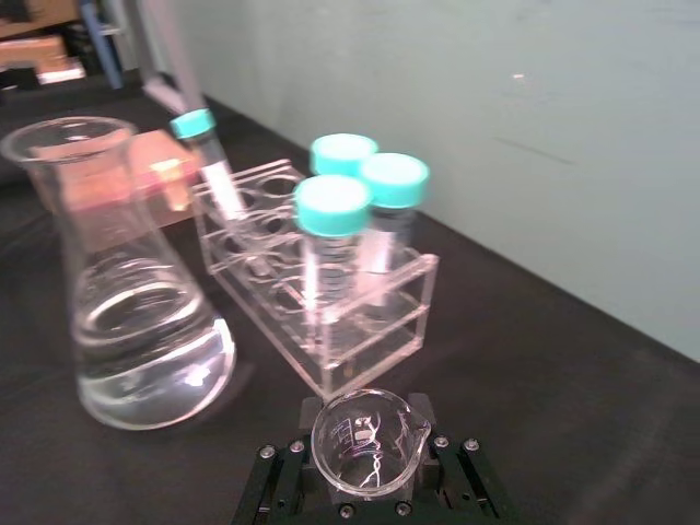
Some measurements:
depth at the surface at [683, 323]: 0.543 meters
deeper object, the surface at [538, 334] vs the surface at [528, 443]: the surface at [538, 334]
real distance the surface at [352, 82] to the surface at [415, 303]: 0.633 meters
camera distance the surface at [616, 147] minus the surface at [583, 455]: 0.280 meters
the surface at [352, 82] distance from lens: 0.792 meters
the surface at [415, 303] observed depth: 0.271 meters
